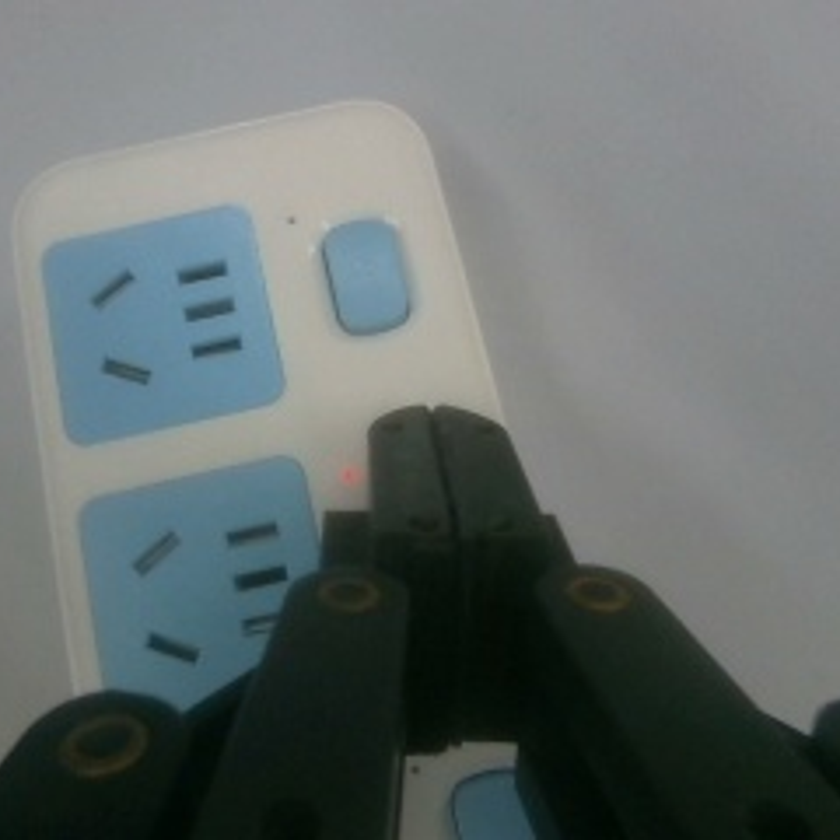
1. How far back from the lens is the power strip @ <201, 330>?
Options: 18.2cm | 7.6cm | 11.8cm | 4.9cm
11.8cm
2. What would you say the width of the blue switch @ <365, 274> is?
1.1cm
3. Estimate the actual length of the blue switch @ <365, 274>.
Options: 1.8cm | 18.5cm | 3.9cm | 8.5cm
1.8cm
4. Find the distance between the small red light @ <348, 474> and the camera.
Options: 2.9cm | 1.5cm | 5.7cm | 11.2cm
11.2cm
